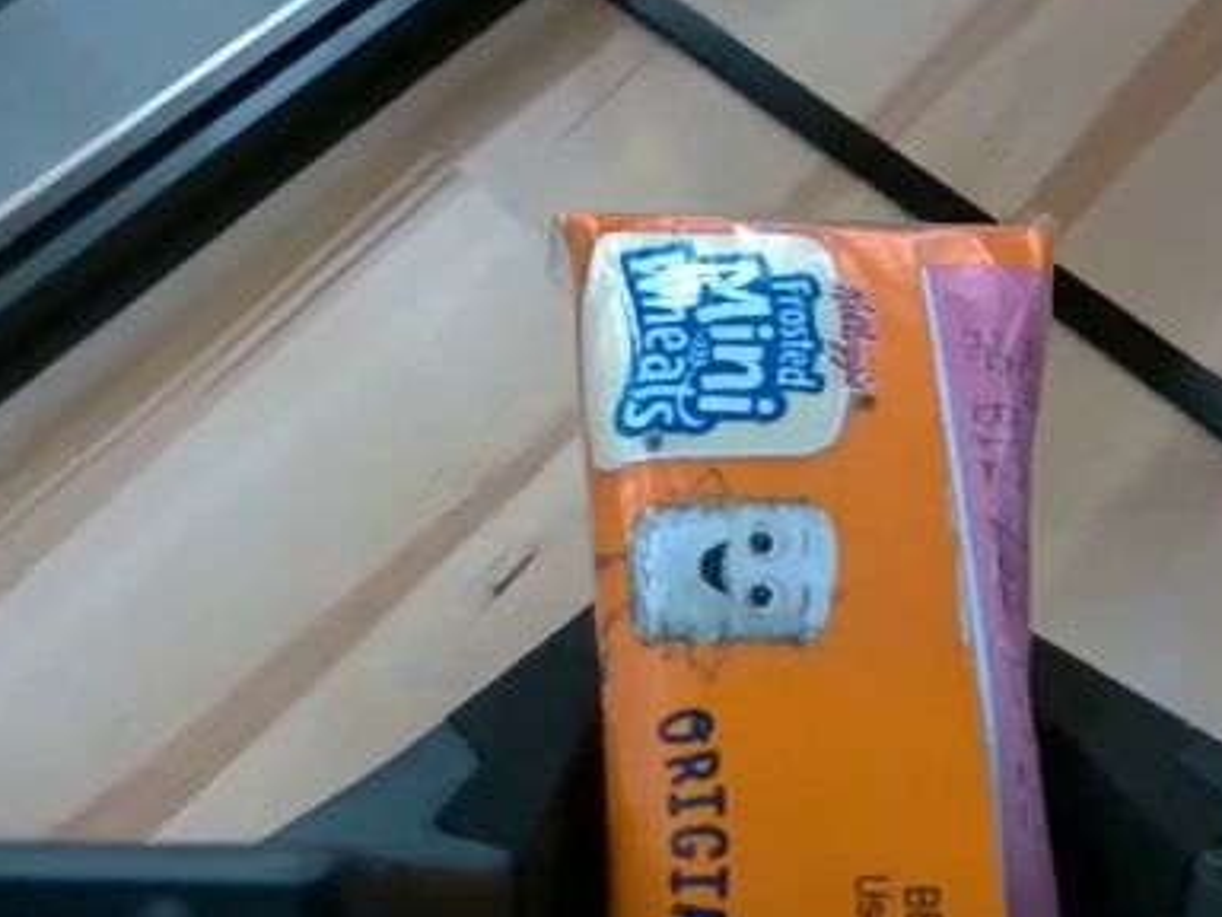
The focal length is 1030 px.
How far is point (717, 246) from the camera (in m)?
0.082
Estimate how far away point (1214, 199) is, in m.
0.234
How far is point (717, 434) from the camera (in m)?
0.075
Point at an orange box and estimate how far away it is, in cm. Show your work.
Location: (806, 355)
Edge pixels: (598, 624), (1024, 615)
Size in the image = sqrt((1024 - 598)^2 + (624 - 615)^2) = 426 px
Actual size: about 3.0 cm
Distance from the camera = focal length * actual size / size in the image = 1030 * 3.0 / 426 = 7.3 cm
